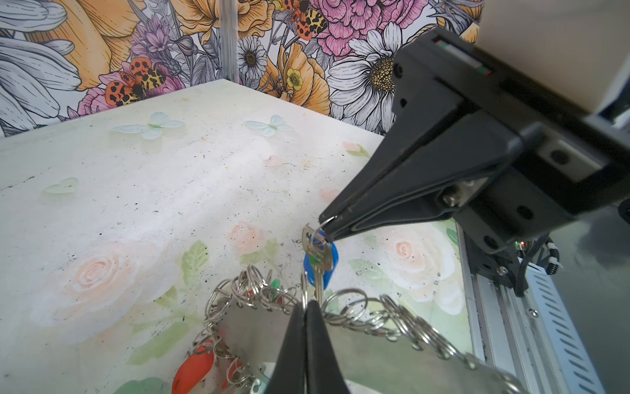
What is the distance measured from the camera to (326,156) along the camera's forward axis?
0.477 meters

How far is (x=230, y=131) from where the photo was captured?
0.484 metres

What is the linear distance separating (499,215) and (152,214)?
35.2 centimetres

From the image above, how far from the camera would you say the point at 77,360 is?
0.584 feet

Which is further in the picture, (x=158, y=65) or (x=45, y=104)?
(x=158, y=65)

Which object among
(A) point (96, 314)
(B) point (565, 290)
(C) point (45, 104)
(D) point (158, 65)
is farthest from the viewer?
(D) point (158, 65)

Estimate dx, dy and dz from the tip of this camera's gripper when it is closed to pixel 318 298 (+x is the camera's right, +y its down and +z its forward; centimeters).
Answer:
(0.6, -0.3, 1.0)

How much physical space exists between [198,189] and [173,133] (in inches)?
6.95

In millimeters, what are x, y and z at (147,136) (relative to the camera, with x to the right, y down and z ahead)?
(-301, -94, 419)

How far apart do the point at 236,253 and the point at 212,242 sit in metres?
0.035

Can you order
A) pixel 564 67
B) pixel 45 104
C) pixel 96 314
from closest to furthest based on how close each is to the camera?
pixel 564 67, pixel 96 314, pixel 45 104

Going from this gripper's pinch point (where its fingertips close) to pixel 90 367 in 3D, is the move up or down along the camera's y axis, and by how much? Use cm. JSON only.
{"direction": "down", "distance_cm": 8.3}

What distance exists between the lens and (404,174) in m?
0.094

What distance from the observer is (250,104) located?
0.603m

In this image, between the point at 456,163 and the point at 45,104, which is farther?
the point at 45,104

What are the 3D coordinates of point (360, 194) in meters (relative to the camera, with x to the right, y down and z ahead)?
(0.024, 0.002, 0.101)

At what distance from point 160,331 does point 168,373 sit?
0.035 metres

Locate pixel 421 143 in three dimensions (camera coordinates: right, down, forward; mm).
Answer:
(50, -19, 96)

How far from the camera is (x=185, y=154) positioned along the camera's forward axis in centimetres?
40.0

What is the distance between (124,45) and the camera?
48.4cm

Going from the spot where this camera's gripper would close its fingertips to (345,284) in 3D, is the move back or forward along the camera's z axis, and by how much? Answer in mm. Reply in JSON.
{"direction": "forward", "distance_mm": 171}

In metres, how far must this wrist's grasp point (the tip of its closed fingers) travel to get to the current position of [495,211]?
0.106

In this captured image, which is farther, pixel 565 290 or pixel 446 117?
pixel 565 290

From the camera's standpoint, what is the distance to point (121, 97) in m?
0.518

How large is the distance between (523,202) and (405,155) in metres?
0.056

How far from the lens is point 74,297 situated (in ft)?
0.688

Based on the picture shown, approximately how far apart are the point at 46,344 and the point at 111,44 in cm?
53.0
